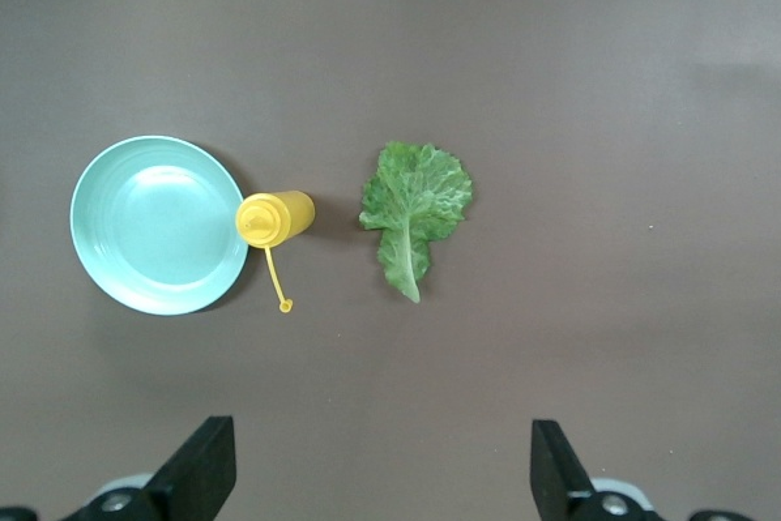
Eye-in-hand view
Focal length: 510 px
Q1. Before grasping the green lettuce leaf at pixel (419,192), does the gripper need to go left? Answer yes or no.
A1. no

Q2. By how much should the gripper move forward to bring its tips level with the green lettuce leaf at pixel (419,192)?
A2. Around 39.9 cm forward.

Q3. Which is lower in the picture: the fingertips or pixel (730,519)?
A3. In the picture, pixel (730,519) appears lower than the fingertips.

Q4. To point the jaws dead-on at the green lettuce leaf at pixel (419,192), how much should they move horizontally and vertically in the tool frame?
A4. You'd move 1.3 cm right and 7.4 cm up.

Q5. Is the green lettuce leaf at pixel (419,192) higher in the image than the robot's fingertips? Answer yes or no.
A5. Yes.

